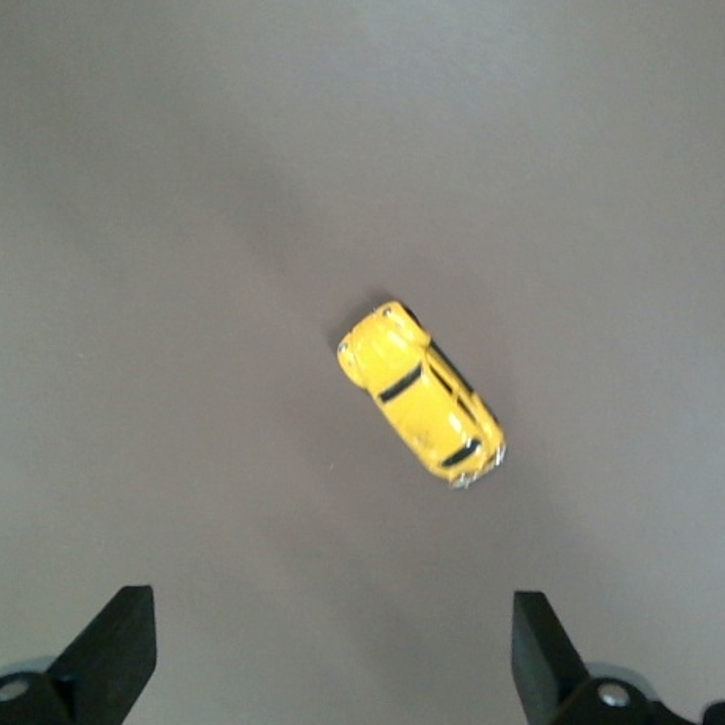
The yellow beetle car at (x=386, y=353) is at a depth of 0.31 m.
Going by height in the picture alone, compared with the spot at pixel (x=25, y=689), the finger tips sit higher.
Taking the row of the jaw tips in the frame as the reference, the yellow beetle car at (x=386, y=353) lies above it.
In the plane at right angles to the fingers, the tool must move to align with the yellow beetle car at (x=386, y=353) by 0.02 m to the right and 0.06 m up.
